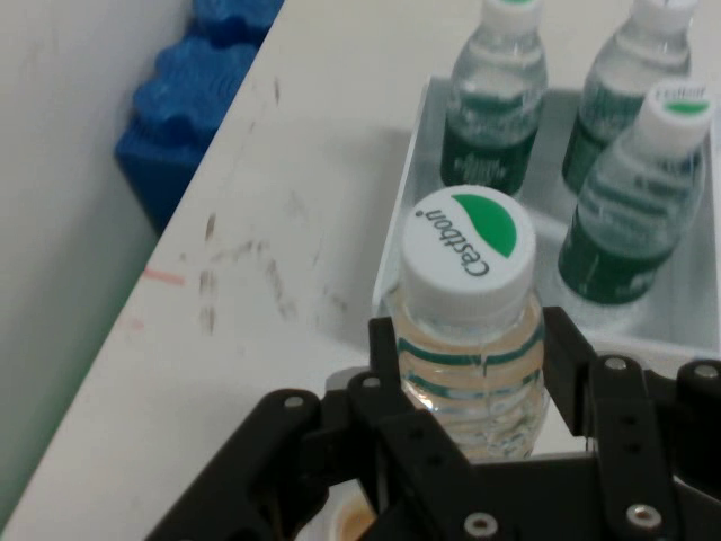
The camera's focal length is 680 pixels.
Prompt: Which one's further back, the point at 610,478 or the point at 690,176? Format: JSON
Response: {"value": "point at 690,176"}

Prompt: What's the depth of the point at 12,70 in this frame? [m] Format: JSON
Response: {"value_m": 0.553}

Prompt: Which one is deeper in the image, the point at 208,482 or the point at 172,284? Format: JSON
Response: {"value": "point at 172,284"}

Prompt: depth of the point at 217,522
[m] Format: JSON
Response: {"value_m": 0.105}

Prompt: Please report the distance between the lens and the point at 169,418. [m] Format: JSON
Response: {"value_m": 0.437}

